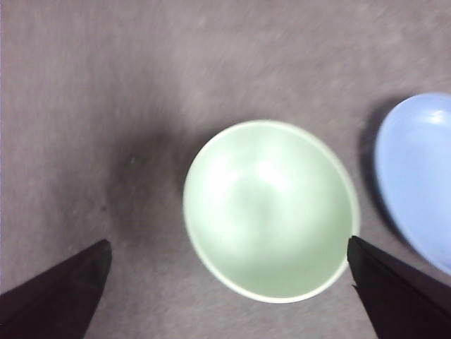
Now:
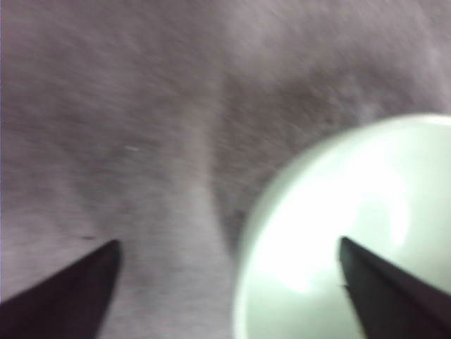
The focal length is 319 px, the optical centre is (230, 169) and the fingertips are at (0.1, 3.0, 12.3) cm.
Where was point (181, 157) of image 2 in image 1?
[159, 166]
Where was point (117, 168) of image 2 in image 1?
[122, 170]
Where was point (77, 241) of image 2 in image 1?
[97, 210]
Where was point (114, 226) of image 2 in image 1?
[119, 201]
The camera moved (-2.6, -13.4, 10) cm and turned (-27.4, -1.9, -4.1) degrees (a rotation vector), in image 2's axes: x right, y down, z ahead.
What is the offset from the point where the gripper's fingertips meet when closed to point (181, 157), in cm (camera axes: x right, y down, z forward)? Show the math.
In image 1: (159, 166)
Lens distortion: small
Without the rotation = (159, 166) rotated by (27.4, 1.9, 4.1) degrees = (168, -5)
Shift in y = -5 - 157 = -162 px
Pixels from centre = -5 - 169 = -174 px
Depth = (focal length * move down - pixels from centre * move ahead) / shift = (319 * (-13.4) - (-174) * 10) / (-162) = (-4274.6 - (-1740)) / (-162) = -2534.6 / (-162) = 15.6 cm
Right of the camera = (x - centre x) * depth / focal length = (181 - 230) * 15.6 / 319 = -2.4 cm
Down from the camera = (y - centre y) * depth / focal length = (157 - 169) * 15.6 / 319 = -0.6 cm
From the fingertips = (right, down, depth) - fingertips = (-2.4, -0.6, 15.6) - (0.1, 3.0, 12.3) = (-2.5, -3.6, 3.3) cm
Between the fingers? no
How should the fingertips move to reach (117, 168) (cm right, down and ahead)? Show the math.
In image 1: (122, 170)
Lens distortion: small
Without the rotation = (122, 170) rotated by (27.4, 1.9, 4.1) degrees = (127, -3)
Shift in y = -3 - 168 = -171 px
Pixels from centre = -3 - 169 = -172 px
Depth = (focal length * move down - pixels from centre * move ahead) / shift = (319 * (-13.4) - (-172) * 10) / (-171) = (-4274.6 - (-1720)) / (-171) = -2554.6 / (-171) = 14.9 cm
Right of the camera = (x - centre x) * depth / focal length = (117 - 230) * 14.9 / 319 = -5.3 cm
Down from the camera = (y - centre y) * depth / focal length = (168 - 169) * 14.9 / 319 = 0.0 cm
From the fingertips = (right, down, depth) - fingertips = (-5.3, 0.0, 14.9) - (0.1, 3.0, 12.3) = (-5.4, -3.0, 2.6) cm
Between the fingers? no
